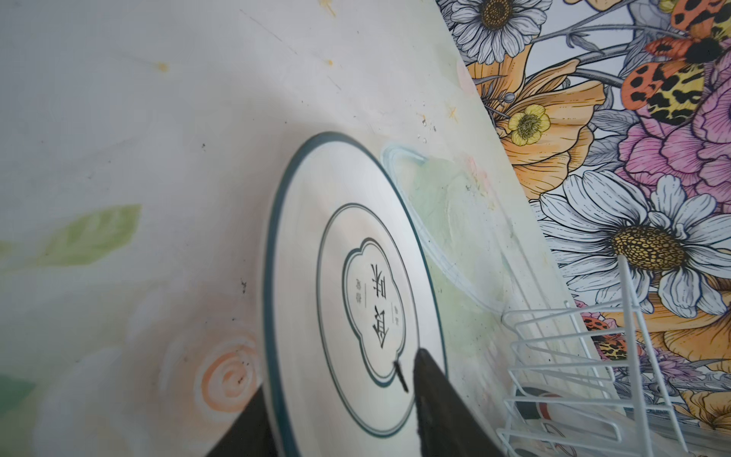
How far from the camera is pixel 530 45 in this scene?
0.366 metres

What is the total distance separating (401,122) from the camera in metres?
0.249

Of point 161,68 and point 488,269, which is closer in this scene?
point 161,68

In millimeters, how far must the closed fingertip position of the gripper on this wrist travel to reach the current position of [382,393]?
84

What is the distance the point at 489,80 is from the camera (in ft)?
1.362

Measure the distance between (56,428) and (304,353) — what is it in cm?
8.5

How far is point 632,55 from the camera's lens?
0.325 metres

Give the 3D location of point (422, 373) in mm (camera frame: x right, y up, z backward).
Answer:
(22, -47, -84)

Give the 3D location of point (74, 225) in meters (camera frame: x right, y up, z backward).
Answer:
(-0.104, -0.002, -0.094)

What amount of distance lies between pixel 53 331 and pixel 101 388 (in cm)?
2.4

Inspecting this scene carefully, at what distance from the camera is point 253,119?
0.489 feet

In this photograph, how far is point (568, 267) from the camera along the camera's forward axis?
21.17 inches

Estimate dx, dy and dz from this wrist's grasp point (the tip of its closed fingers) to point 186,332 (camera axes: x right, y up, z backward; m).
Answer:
(-0.072, 0.006, -0.015)

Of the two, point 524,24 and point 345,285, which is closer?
point 345,285

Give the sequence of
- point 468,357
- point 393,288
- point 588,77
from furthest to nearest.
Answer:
1. point 588,77
2. point 468,357
3. point 393,288

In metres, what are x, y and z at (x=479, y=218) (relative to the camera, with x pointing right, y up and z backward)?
(0.156, 0.002, -0.324)

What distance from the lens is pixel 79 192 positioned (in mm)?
97

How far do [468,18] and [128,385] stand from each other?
511mm

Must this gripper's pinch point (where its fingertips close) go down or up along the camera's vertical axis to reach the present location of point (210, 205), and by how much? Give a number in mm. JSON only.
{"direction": "up", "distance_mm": 58}

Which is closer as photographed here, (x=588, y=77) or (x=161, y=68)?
(x=161, y=68)

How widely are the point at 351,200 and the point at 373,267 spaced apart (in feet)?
0.152

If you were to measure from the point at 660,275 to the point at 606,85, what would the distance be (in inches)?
13.77

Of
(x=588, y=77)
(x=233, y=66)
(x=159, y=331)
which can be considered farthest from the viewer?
(x=588, y=77)

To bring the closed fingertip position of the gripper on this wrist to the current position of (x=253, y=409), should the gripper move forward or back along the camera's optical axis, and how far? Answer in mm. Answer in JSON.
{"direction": "back", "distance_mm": 27}

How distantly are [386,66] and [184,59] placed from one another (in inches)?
7.13

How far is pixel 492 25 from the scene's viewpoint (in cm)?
37.4

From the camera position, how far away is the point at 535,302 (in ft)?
1.294
